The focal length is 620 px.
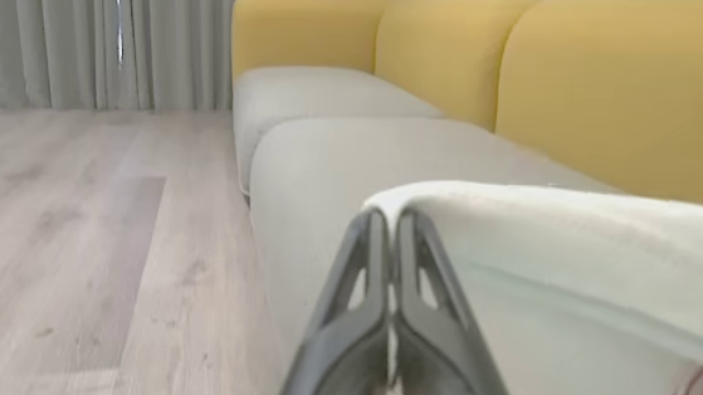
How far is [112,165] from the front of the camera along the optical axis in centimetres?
229.0

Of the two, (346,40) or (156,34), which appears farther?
(156,34)

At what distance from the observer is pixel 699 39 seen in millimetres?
893

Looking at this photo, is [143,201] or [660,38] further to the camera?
[143,201]

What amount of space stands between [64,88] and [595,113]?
9.626ft

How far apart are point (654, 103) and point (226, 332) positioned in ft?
2.84

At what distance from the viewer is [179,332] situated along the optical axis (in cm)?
117.8

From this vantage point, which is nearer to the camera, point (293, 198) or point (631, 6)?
point (293, 198)

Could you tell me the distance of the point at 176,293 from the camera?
1330 millimetres

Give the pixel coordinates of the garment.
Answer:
(689, 294)

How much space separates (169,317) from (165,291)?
119 mm

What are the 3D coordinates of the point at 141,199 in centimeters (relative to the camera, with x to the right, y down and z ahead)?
(-63.9, 0.4, 191.0)

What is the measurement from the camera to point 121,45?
3282mm

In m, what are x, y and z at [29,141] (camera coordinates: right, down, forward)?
(-1.322, -0.232, 2.578)

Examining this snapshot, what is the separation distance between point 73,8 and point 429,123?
8.388 ft

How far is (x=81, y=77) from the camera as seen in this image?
328.2cm

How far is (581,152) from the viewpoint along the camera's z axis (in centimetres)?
118.4

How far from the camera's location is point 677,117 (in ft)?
3.05
